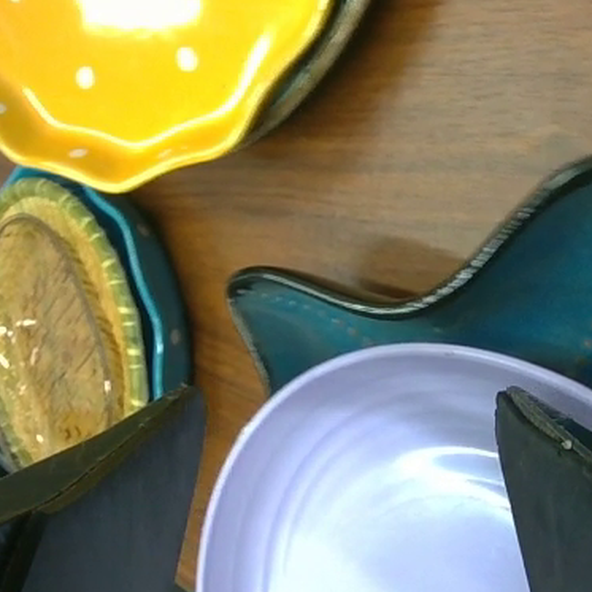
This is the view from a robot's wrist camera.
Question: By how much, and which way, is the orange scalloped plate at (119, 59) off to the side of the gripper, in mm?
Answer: left: 87 mm

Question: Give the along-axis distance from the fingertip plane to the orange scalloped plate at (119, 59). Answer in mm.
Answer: 146 mm

